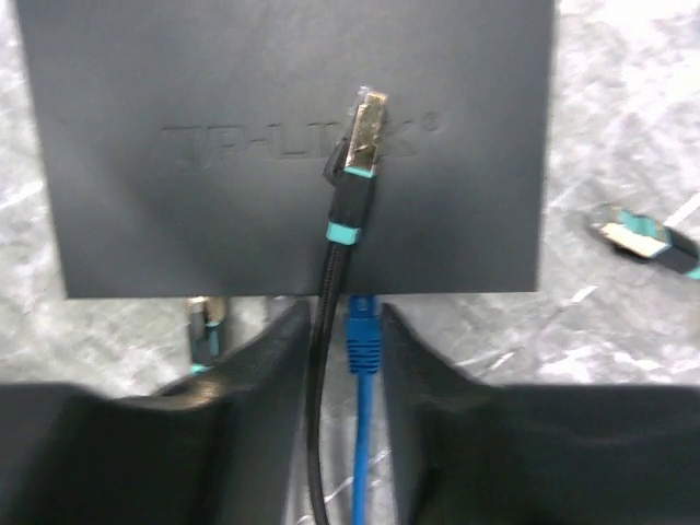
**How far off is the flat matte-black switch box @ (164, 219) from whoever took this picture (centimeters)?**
Its depth is about 13.7 centimeters.

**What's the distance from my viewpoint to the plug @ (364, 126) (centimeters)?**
12.9 centimeters from the camera.

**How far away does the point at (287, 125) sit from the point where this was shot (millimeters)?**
Depth: 130 millimeters.

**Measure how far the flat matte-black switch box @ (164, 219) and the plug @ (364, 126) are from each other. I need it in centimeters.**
I'd say 7.0 centimeters.

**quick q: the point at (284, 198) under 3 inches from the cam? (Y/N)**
N

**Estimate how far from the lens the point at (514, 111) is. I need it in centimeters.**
Looks like 12.7 centimeters.

